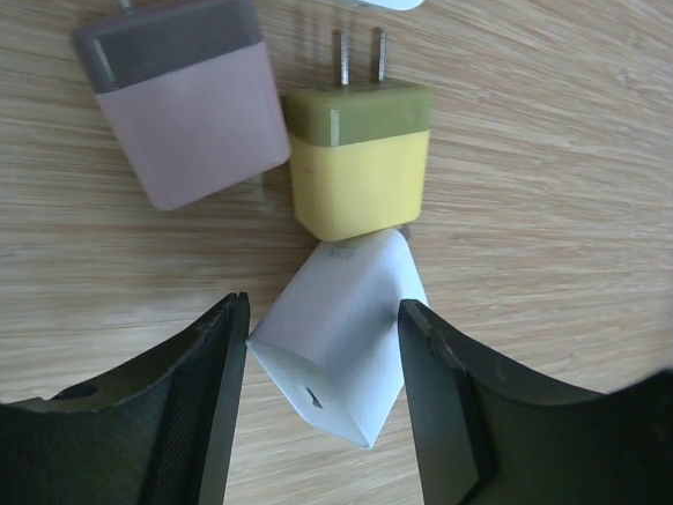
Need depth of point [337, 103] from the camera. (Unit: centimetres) 12.4 cm, roughly.
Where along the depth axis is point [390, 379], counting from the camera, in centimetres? It's roughly 15.0 cm from the lens.
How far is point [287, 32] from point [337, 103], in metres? Around 0.030 m.
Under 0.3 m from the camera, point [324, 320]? Yes.
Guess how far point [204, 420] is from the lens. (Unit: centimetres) It's roughly 9.7 cm from the lens.
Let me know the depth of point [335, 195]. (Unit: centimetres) Around 13.5 cm.
